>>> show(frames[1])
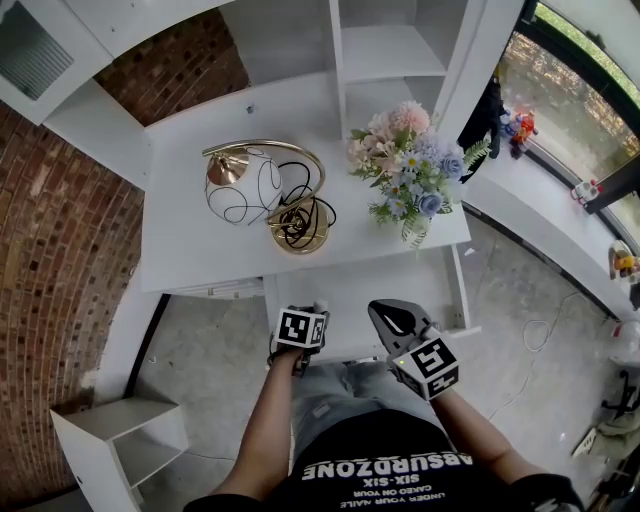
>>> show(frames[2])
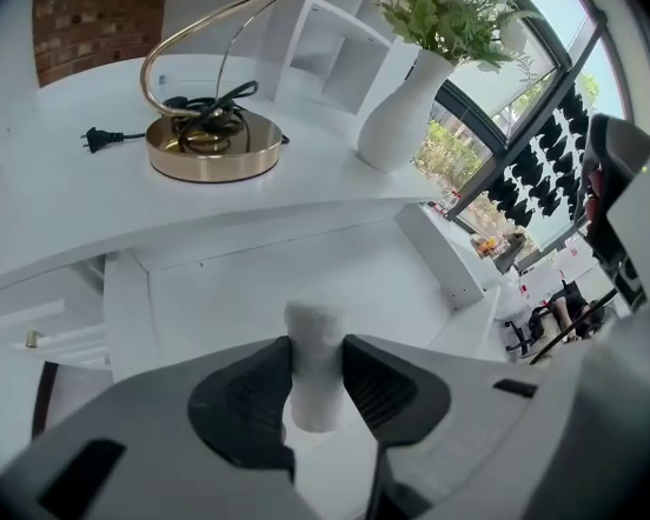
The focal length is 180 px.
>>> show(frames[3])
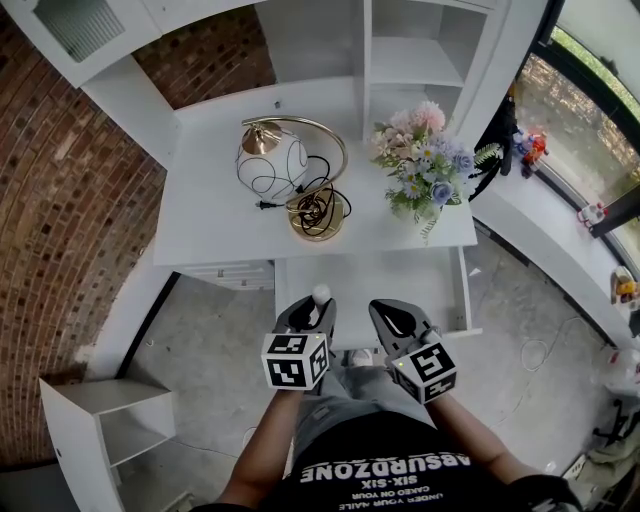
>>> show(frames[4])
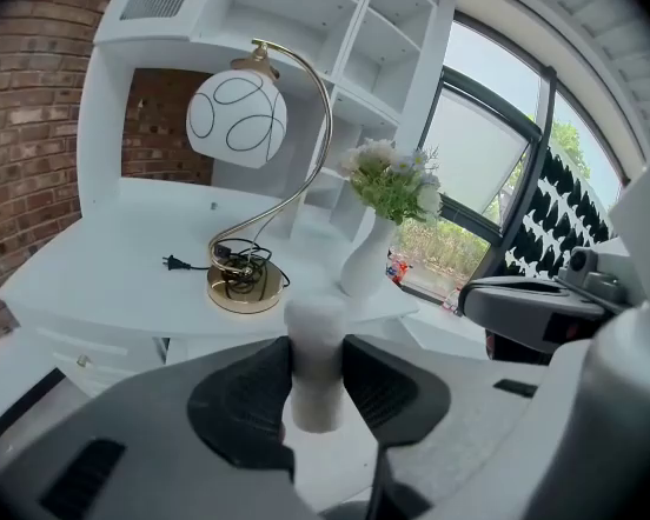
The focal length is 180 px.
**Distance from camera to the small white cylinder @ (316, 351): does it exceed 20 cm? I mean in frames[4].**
no

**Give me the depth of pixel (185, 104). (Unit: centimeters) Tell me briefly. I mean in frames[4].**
Maybe 55.7 cm.

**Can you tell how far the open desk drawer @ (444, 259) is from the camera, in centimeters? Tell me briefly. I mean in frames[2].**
38.0 cm.

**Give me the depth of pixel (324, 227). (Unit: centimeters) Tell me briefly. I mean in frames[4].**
Around 80.7 cm.

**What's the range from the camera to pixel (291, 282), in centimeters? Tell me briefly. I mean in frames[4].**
Roughly 40.0 cm.

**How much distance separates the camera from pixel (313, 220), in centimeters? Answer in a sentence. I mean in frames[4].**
It's roughly 83.2 cm from the lens.

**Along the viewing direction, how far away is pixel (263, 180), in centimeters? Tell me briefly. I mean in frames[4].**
Somewhere near 93.3 cm.

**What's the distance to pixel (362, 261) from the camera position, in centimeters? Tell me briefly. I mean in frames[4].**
39.6 cm.

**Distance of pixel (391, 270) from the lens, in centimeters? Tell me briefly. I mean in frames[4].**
Looks like 123.2 cm.

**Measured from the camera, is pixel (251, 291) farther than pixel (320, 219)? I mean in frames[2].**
no

